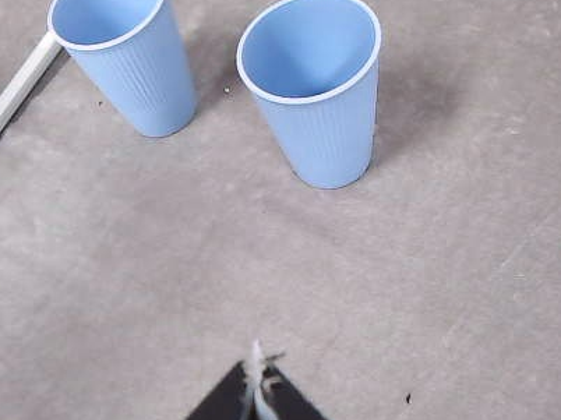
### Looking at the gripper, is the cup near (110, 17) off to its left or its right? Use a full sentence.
Relative to the end effector, the cup near (110, 17) falls on the left.

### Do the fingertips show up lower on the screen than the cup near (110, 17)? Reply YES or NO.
YES.

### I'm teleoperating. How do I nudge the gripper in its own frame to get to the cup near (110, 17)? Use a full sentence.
Move the gripper 4.1 inches left, 2.7 inches up and 14.5 inches forward.

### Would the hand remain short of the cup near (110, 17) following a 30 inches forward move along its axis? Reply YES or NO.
NO

